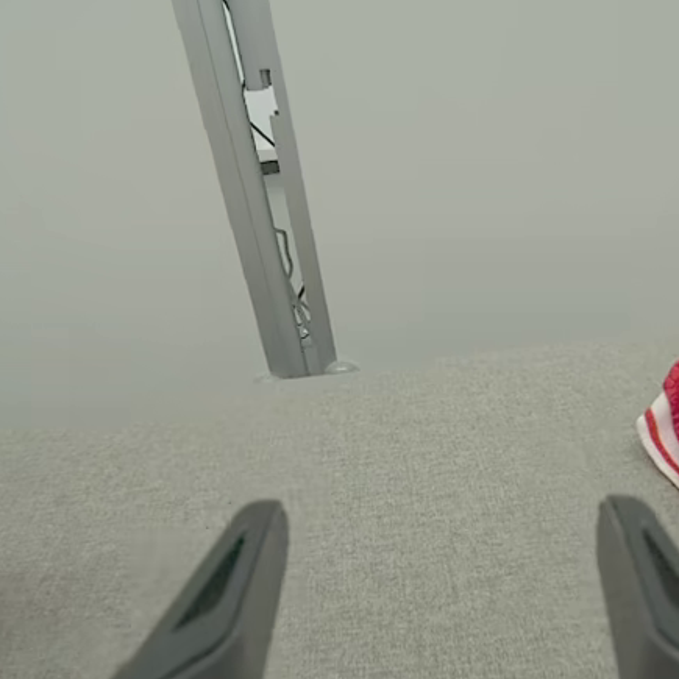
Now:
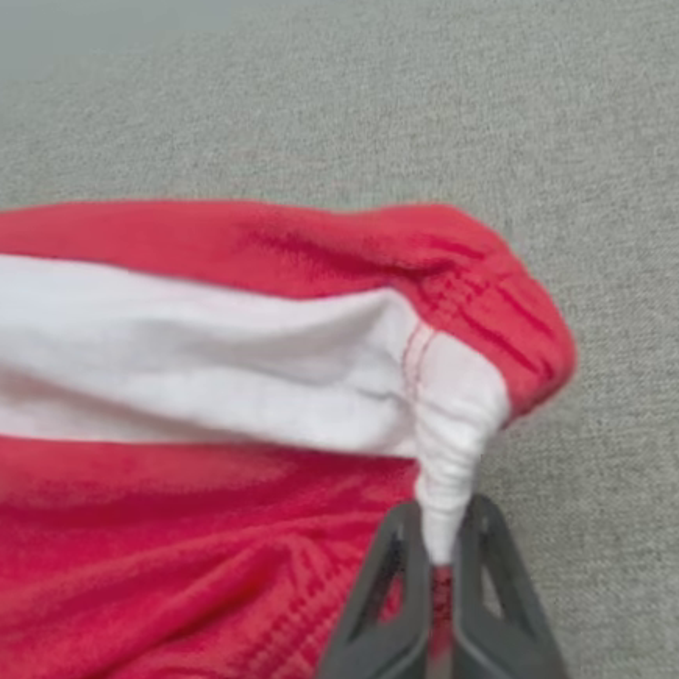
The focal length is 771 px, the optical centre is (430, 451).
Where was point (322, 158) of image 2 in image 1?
[309, 529]
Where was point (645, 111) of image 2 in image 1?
[543, 509]
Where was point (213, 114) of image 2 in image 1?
[217, 486]
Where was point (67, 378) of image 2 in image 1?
out of view
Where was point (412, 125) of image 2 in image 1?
[377, 508]
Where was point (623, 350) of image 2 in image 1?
out of view
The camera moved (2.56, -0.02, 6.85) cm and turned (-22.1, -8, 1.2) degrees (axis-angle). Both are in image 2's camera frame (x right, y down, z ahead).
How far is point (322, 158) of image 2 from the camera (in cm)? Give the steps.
In image 1: (309, 529)
Lens distortion: small
With the camera's turn undone = (309, 529) rotated by (22.1, 8, -1.2) degrees = (415, 227)
Shift in x = 415 - 322 = 93 px
Pixels from centre = 415 - 430 = -15 px
Depth = (focal length × move right - pixels from centre × move ahead) / shift = (771 × 2.56 - (-15) × 6.85) / 93 = (1973.76 - (-102.75)) / 93 = 2076.51 / 93 = 22.3 cm
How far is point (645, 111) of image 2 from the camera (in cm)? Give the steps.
In image 1: (543, 509)
Lens distortion: small
With the camera's turn undone = (543, 509) rotated by (22.1, 8, -1.2) degrees = (664, 196)
Shift in y = 196 - 111 = 85 px
Pixels from centre = 196 - 451 = -255 px
Depth = (focal length × move down - pixels from centre × move ahead) / shift = (771 × (-0.02) - (-255) × 6.85) / 85 = (-15.42 - (-1746.75)) / 85 = 1731.33 / 85 = 20.4 cm
